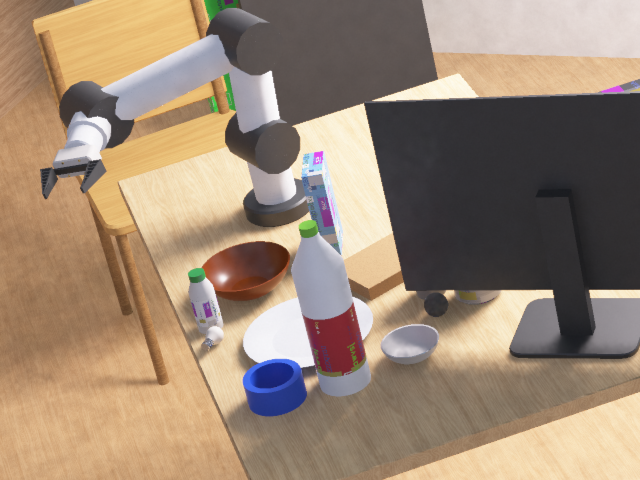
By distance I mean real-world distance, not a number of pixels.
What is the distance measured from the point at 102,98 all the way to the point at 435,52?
2.72 metres

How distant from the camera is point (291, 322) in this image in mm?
3994

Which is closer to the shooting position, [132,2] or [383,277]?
[383,277]

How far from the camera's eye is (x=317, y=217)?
4.12m

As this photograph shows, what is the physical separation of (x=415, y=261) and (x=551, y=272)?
245 mm

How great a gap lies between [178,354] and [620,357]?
2113 mm

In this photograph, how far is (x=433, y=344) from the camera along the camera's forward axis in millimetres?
3822

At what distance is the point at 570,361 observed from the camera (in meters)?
3.71

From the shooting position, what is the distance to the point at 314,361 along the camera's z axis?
148.29 inches

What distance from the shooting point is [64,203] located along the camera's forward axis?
6.45 metres

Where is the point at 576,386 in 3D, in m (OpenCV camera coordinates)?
(0.416, 0.238, 3.650)

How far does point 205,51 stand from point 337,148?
1.545 ft

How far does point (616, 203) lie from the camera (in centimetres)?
362.6

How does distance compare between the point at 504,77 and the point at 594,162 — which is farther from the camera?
the point at 504,77

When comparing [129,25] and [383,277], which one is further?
[129,25]

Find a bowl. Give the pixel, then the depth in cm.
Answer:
[410, 343], 385.1 cm

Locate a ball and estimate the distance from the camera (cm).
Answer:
[436,304], 389.0 cm

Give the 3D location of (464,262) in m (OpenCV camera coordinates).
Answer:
(0.243, 0.038, 3.782)

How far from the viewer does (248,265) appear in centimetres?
417.6
